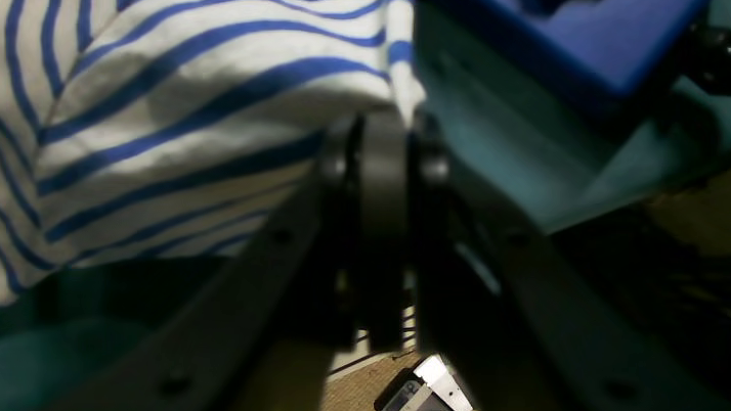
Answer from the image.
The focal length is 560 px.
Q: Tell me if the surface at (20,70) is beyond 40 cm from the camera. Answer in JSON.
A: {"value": false}
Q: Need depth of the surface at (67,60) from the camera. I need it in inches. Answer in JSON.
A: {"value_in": 10.1}
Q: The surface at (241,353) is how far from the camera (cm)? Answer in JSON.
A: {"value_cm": 6.4}
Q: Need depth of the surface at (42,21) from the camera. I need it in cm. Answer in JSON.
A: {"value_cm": 25.9}
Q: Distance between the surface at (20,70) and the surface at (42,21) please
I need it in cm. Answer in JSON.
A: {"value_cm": 2.4}
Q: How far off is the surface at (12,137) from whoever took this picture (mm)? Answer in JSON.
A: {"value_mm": 259}
